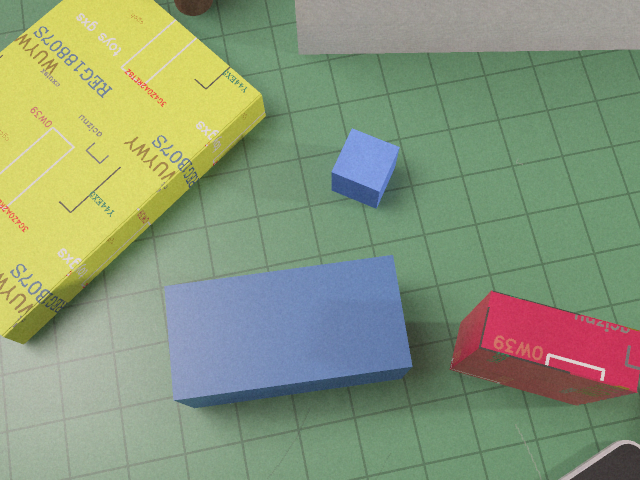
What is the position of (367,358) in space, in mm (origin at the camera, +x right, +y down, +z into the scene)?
(23, 58, 357)

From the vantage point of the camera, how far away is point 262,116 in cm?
45.4

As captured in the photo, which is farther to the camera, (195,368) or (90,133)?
(90,133)

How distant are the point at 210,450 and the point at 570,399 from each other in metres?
0.196

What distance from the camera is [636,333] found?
0.332m

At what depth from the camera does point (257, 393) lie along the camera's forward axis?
37.6 cm

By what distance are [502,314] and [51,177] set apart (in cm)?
26.0

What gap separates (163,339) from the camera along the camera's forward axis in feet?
1.373

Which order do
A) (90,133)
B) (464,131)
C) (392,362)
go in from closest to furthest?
(392,362), (90,133), (464,131)

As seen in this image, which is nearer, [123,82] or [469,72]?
[123,82]

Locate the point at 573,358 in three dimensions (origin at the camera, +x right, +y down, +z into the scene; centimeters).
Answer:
(11.4, 5.3, 32.9)

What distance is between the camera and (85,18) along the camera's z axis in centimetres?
44.7

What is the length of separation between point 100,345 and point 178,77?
163mm

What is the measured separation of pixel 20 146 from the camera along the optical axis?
1.388ft

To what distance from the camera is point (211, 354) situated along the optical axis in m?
0.358

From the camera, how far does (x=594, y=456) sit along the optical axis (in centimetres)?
39.3

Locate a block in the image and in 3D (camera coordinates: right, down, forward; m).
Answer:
(364, 168), at (0.025, -0.041, 0.415)
